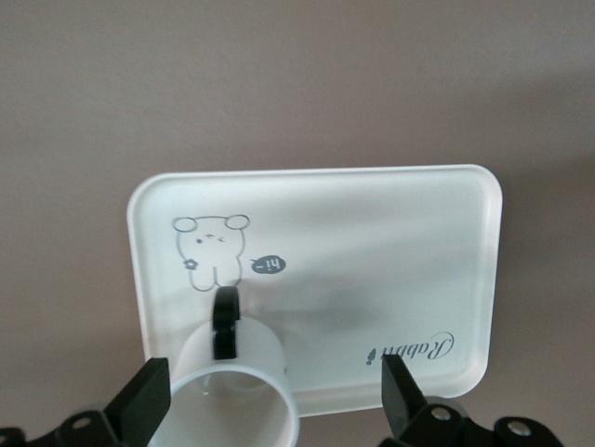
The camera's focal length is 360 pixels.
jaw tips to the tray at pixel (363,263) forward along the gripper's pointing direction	15.5 cm.
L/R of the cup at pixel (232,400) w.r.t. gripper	Left.
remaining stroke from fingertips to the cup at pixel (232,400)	14.4 cm.
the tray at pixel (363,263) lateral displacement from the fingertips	6.5 cm to the right.
